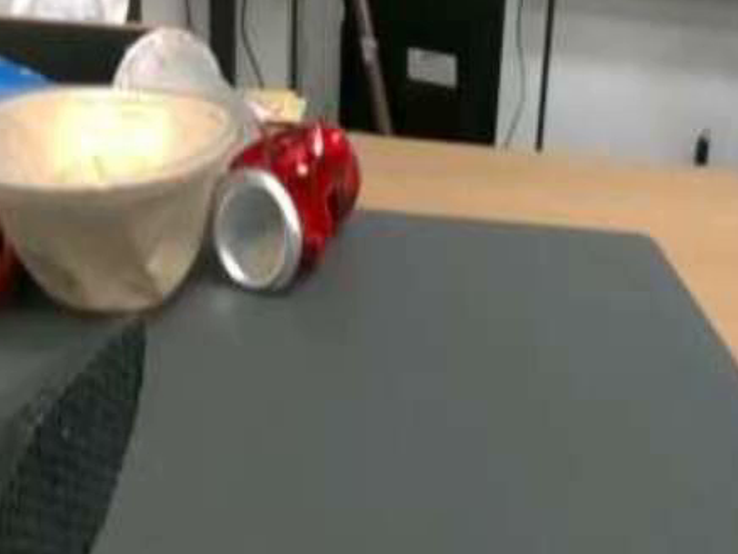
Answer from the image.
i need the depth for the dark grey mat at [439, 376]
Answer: The depth of the dark grey mat at [439, 376] is 15.2 in.
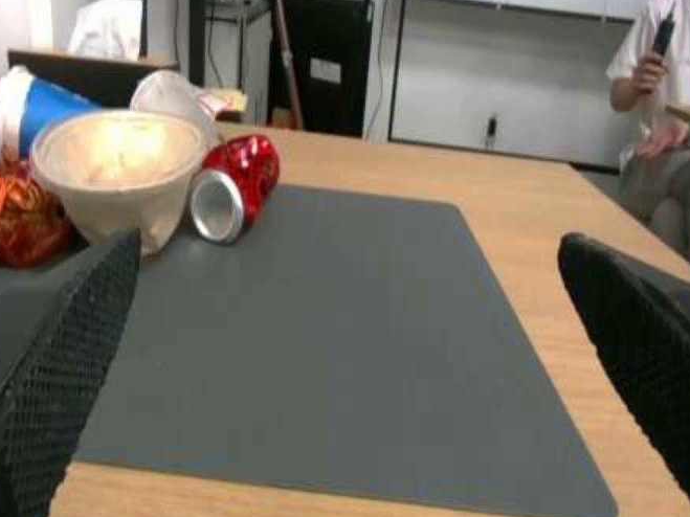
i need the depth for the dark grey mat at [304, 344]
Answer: The depth of the dark grey mat at [304, 344] is 14.0 in.
